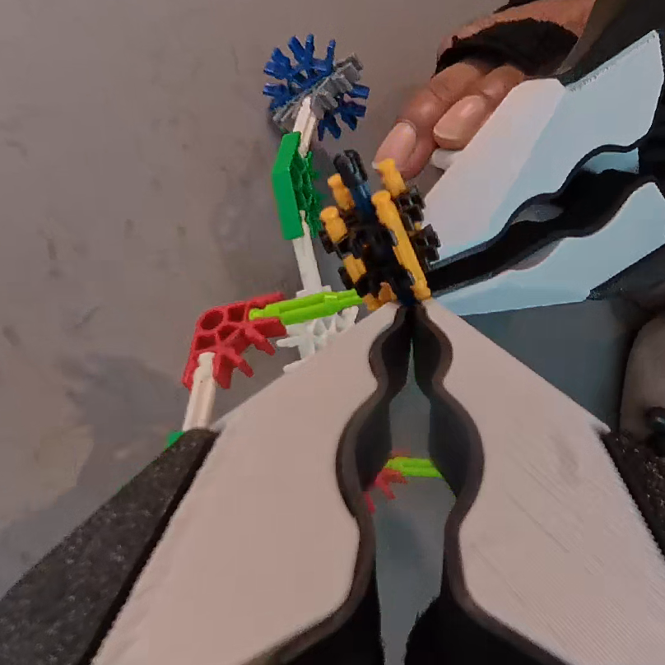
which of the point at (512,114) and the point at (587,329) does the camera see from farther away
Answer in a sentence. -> I think the point at (587,329).
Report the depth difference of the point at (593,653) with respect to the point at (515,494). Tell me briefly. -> Something like -2.1 cm.
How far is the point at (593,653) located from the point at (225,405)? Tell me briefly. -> Looks like 16.3 cm.
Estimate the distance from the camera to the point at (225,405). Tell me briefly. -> 21.4 cm from the camera.
